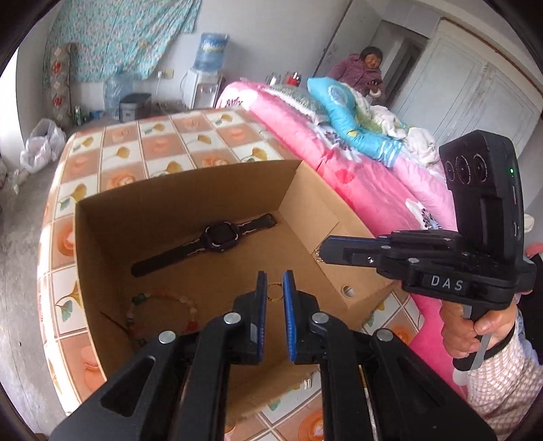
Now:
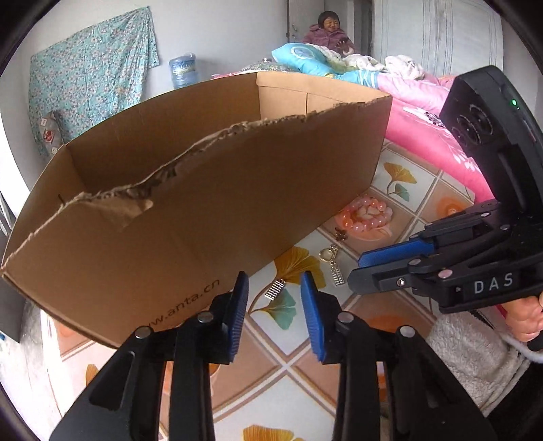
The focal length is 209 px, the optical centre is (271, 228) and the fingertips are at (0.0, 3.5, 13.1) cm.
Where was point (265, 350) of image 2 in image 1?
[261, 420]
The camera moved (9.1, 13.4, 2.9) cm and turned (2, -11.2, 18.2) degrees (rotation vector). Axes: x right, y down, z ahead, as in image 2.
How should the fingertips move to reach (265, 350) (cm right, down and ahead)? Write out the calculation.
In image 1: (261, 420)
Lens distortion: too large to triangulate
Depth by eye ≈ 11.7 cm
Right of the camera ≈ -0.4 cm
Down from the camera ≈ 7.8 cm
Offset = (right, down, depth) - fingertips = (-0.4, 7.8, 11.7) - (0.0, 3.5, 13.1) = (-0.4, 4.3, -1.4) cm
Between the fingers? no
